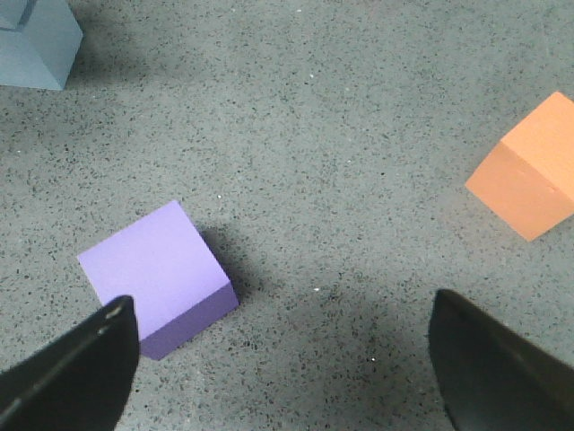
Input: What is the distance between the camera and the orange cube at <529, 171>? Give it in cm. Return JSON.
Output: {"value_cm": 27.1}
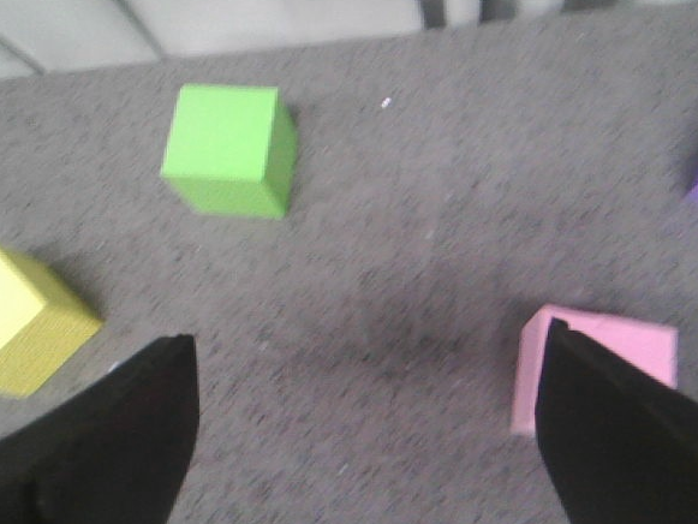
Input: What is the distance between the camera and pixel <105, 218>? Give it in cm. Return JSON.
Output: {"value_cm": 40.4}
